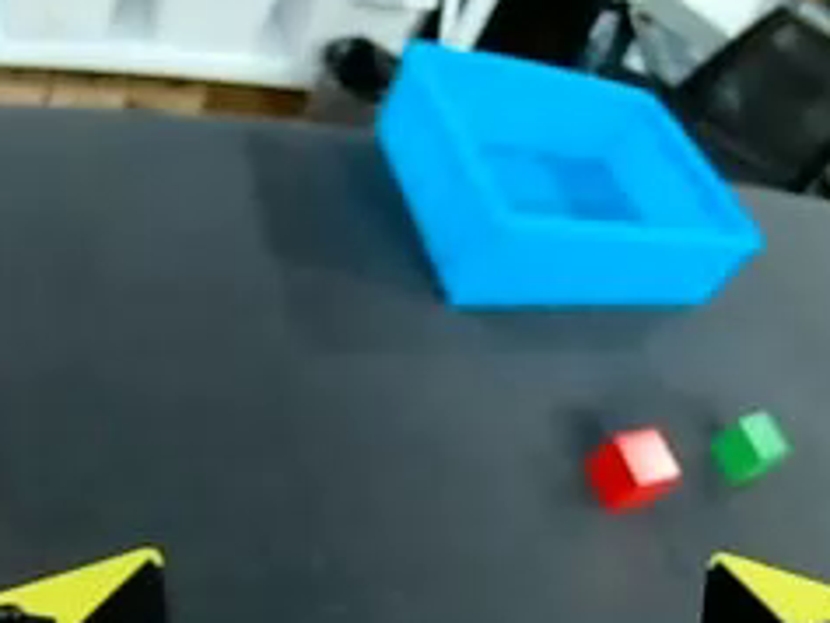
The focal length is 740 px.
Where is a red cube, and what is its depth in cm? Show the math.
Pixel: (632, 467)
Endpoints: (589, 487), (670, 452)
Span in pixels = sqrt((670 - 589)**2 + (487 - 452)**2) = 88 px
Real span ~ 4.5 cm
Distance = focal length * real span / span in pixels = 740 * 4.5 / 88 = 37.8 cm
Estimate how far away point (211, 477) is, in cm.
28.1
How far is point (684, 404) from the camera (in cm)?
44.1
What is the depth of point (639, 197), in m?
0.569
